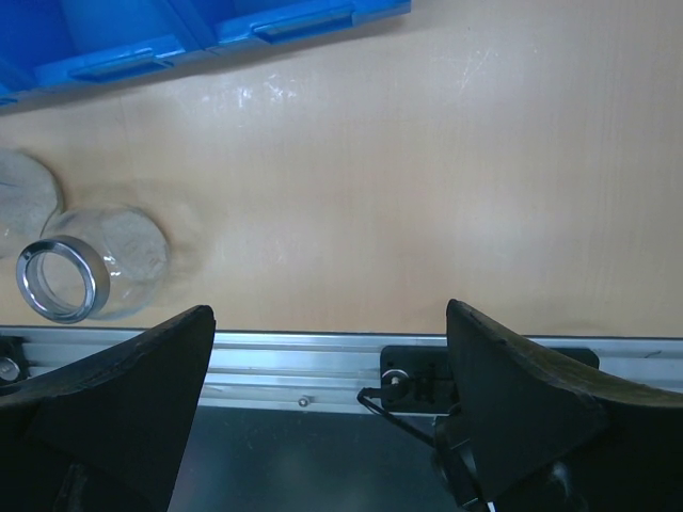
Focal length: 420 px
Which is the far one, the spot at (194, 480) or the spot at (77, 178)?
The spot at (194, 480)
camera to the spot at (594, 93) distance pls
Around 32.6cm
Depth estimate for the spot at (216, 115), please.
Around 37.0cm
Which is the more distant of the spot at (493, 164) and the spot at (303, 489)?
The spot at (303, 489)
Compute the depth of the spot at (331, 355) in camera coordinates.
Around 42.0cm
